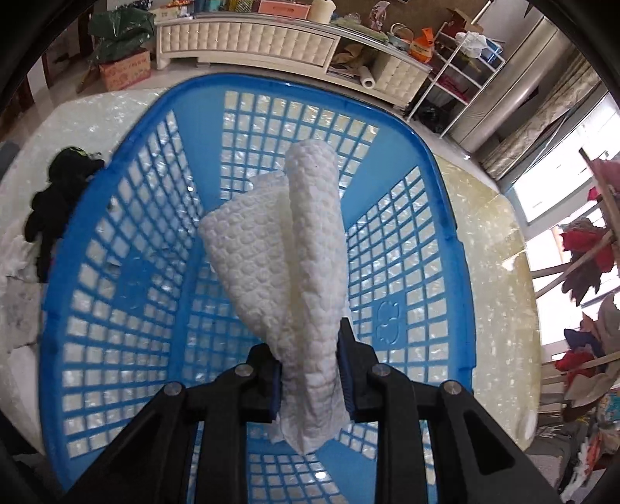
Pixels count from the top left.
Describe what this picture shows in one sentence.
A black gripper holds a white textured cloth over a blue plastic basket on a plastic-covered table in a cluttered room.
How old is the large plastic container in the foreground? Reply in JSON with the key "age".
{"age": "can't tell from the photo"}
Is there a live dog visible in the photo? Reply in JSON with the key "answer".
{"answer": "no"}
What is the true 3D distance from the spot at pixel column 357, row 83 to the basket at column 445, row 240?
1510mm.
Estimate the distance from the camera to the spot at pixel column 431, row 161.
123mm.
Compute the depth of the basket at column 445, row 240 in camera coordinates.
110mm.
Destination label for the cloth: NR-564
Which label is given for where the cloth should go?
NR-564
From the camera's point of view, how much farther is the spot at pixel column 402, row 287 than the spot at pixel column 341, row 268?
47mm.
